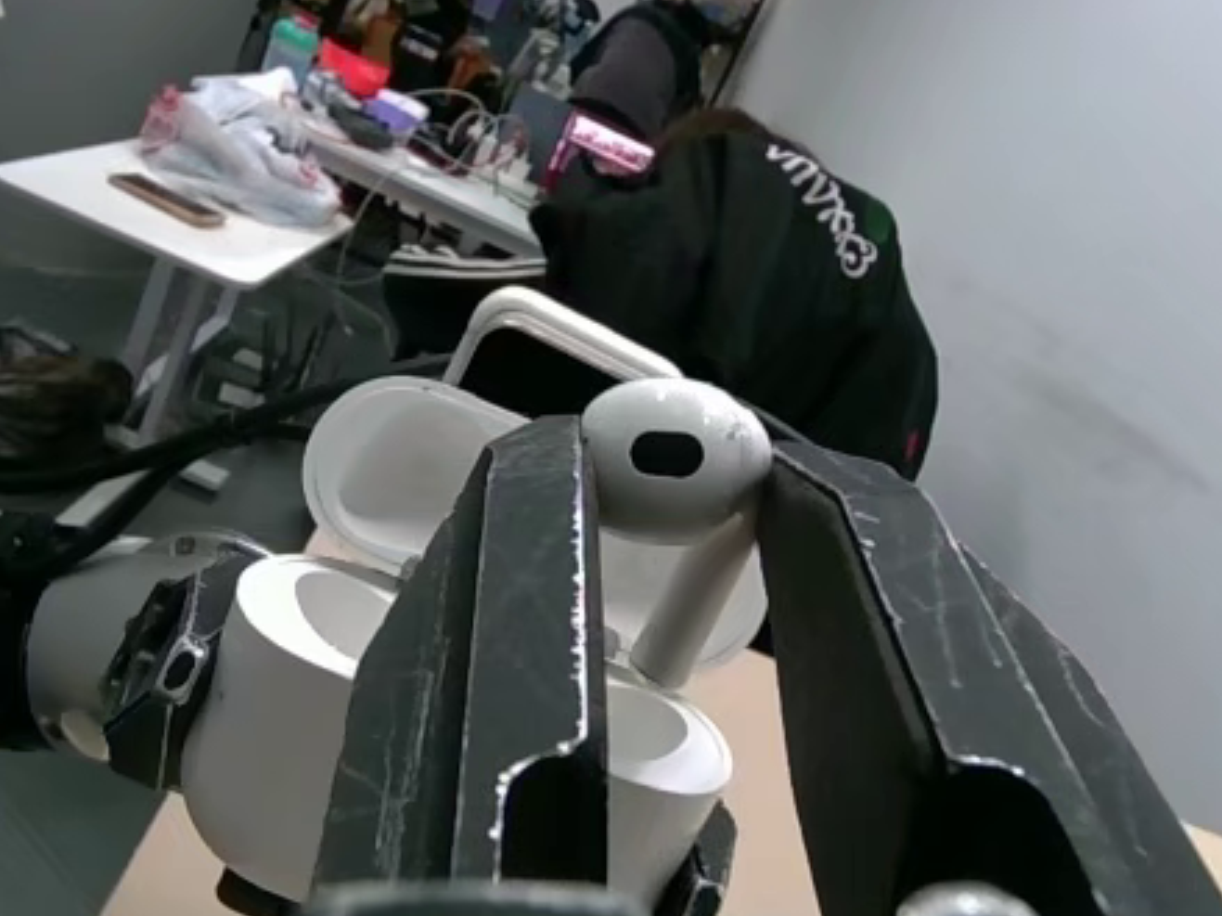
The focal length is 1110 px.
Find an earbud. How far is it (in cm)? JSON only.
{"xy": [683, 455], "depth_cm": 10.1}
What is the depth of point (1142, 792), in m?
0.060
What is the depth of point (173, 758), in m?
0.161
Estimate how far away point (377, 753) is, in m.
0.060
